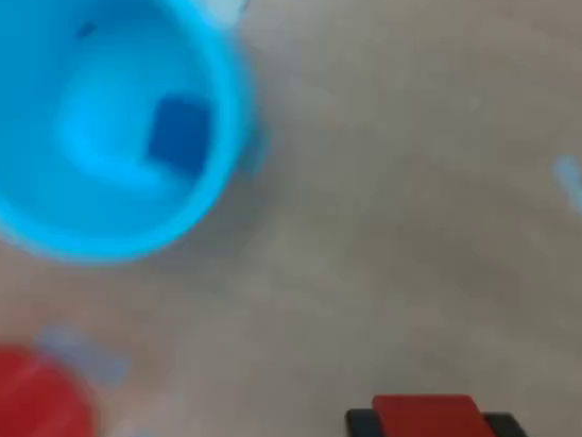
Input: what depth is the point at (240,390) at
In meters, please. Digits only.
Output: 0.298
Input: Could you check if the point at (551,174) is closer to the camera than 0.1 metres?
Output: no
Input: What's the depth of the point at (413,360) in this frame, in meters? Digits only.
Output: 0.281
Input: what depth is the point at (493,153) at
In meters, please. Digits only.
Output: 0.252
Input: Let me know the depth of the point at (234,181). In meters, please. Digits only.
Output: 0.270
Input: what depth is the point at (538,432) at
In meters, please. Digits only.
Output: 0.282
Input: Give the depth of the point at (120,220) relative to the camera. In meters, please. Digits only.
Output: 0.234
